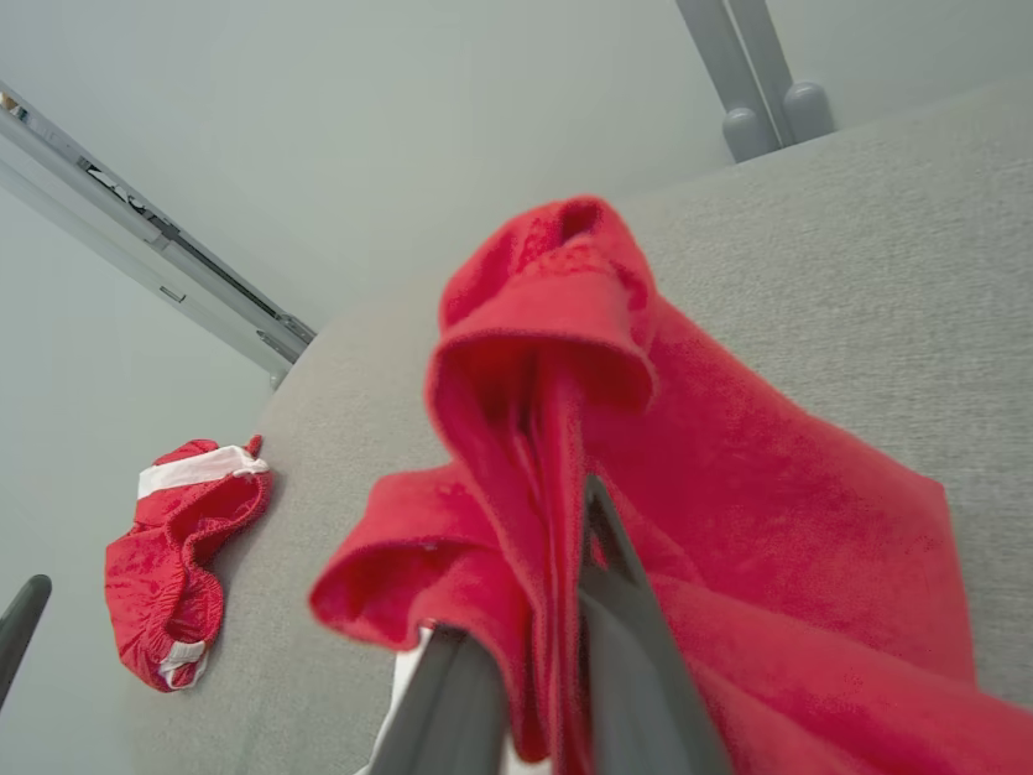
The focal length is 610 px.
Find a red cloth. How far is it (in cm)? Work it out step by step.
Pixel: (161, 586)
Opposite edges: (131, 670), (205, 481)
Size in the image = √((205 - 131)² + (670 - 481)²) = 203 px
Actual size ≈ 15.6 cm
Depth = focal length × actual size / size in the image = 610 × 15.6 / 203 = 46.9 cm
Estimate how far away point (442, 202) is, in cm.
92.3
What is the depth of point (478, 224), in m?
0.932
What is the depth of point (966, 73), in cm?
56.2
